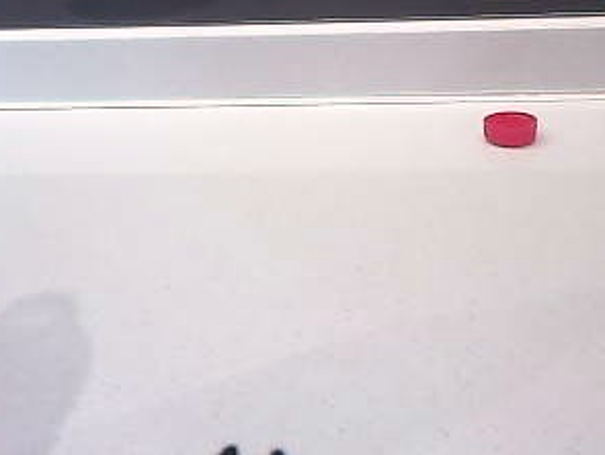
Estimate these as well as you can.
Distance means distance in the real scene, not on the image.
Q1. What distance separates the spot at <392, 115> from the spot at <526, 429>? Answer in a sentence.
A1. They're about 34.6 cm apart.

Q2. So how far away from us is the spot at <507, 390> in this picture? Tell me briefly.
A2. 35.1 cm, roughly.

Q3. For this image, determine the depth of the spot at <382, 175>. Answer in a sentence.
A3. Its depth is about 54.8 cm.

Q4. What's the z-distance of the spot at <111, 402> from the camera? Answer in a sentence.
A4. I'd say 36.3 cm.

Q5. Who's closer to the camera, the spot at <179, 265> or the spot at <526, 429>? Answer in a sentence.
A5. The spot at <526, 429> is closer to the camera.

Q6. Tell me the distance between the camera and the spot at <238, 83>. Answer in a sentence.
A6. The spot at <238, 83> sits about 66.3 cm away.

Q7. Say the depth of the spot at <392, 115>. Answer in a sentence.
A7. The depth is 64.3 cm.

